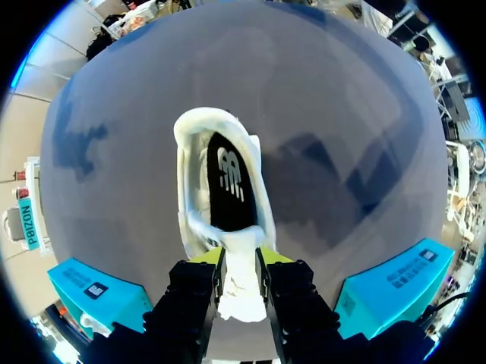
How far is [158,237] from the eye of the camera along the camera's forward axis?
230 mm

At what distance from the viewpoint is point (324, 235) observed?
21.9 centimetres

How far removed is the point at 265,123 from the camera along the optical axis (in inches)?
8.28

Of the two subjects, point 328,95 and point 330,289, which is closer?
point 328,95

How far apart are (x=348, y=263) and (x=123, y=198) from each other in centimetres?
42.2

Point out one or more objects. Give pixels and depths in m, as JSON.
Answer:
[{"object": "black insole", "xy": [227, 182], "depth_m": 0.180}, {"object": "shoe tongue", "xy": [240, 281], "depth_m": 0.131}]

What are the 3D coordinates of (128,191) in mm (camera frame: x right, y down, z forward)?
(-196, 11, 226)

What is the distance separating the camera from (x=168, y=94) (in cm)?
21.1

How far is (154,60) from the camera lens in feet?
0.67

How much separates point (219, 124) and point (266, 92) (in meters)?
0.15

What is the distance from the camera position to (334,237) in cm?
21.9

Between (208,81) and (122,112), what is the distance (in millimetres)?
175

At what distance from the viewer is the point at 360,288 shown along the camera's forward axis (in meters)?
0.18

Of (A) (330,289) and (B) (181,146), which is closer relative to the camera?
(B) (181,146)

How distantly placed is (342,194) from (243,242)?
18.3cm

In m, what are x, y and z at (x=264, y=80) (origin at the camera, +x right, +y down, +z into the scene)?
(0.034, -0.161, 0.204)

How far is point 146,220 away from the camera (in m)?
0.23
